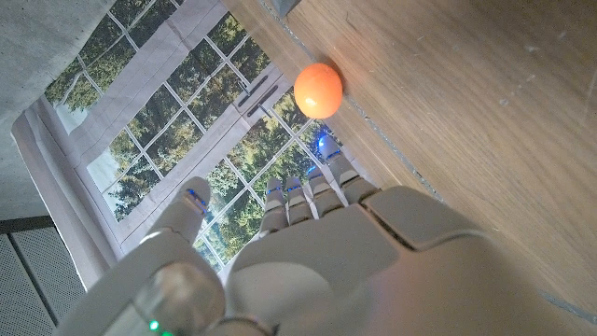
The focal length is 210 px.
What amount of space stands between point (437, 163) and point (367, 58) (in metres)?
0.143

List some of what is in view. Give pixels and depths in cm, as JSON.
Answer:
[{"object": "orange", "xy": [317, 90], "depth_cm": 29.7}]

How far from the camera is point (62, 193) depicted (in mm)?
704

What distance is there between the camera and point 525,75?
0.385 ft

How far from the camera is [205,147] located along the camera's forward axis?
2.154 feet

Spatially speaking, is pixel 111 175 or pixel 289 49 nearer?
pixel 289 49

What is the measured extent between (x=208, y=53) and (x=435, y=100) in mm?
706

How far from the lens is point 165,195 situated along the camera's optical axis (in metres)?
0.661

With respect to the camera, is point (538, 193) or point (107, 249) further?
point (107, 249)

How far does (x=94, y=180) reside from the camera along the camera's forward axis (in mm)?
711

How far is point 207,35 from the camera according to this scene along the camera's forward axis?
0.688 m

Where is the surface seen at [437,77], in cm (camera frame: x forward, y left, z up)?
(16.8, -11.5, 7.1)

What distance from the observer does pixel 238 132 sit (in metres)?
0.644

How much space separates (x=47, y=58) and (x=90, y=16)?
0.691ft

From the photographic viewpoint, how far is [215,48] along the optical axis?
2.230ft

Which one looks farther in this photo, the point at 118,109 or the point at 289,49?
the point at 118,109

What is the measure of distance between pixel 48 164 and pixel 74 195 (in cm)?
15.0

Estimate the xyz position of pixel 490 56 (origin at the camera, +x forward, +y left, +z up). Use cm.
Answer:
(12.6, -11.8, 6.4)
